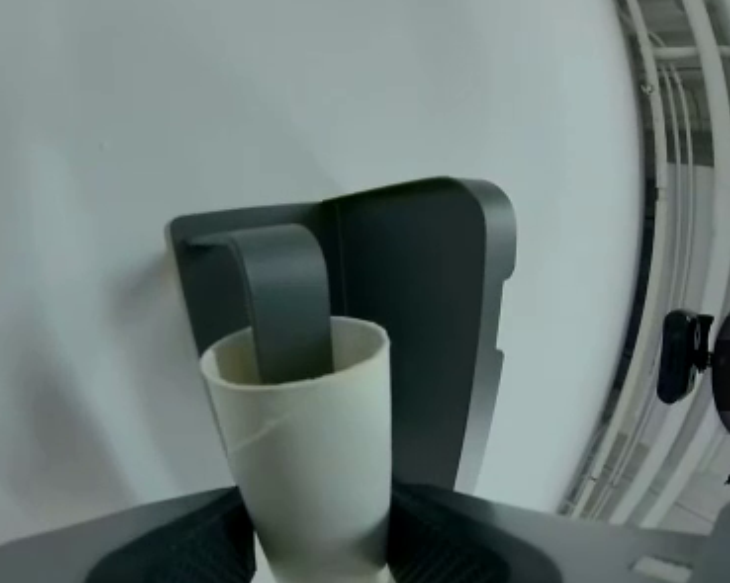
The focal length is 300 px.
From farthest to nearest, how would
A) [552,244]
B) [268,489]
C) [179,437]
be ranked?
[552,244] > [179,437] > [268,489]

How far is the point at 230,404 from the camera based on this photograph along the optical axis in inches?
2.13

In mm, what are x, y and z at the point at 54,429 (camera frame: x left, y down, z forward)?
(150, 61, 89)

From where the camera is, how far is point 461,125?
0.796ft

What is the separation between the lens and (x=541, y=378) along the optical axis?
1.517ft

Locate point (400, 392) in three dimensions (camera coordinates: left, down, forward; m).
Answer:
(-0.019, 0.051, 0.147)

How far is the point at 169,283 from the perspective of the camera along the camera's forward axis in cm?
12.5

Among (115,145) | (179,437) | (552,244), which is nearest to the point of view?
(115,145)

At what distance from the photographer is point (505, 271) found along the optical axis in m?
0.107

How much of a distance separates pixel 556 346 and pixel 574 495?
175.0 centimetres

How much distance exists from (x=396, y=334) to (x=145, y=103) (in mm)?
163

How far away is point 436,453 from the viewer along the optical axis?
0.429ft

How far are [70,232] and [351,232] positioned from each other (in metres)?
0.134

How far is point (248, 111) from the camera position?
0.140 m

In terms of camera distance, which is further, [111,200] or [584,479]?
[584,479]

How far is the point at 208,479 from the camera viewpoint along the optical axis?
0.143 meters

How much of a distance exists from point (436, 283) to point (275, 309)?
0.243 feet

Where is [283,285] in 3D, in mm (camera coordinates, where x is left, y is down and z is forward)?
(18, -2, 65)

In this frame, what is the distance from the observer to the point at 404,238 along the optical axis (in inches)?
5.14

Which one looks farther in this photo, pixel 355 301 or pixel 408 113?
pixel 408 113

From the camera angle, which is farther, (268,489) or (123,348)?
(123,348)

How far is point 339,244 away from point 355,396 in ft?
0.399
